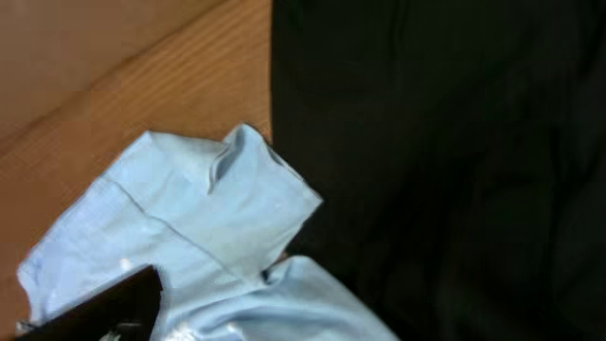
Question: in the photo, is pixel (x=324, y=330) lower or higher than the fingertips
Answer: lower

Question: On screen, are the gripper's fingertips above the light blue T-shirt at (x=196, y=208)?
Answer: no

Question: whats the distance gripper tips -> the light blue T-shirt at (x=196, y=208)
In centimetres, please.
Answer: approx. 24.1 cm

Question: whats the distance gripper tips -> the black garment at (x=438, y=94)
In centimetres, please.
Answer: approx. 21.1 cm

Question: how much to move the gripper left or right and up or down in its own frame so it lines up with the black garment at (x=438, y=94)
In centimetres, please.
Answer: 11.1 cm to the right / 2.4 cm up

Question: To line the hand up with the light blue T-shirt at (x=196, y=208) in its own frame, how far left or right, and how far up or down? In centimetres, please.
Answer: 10.7 cm to the left / 9.5 cm down

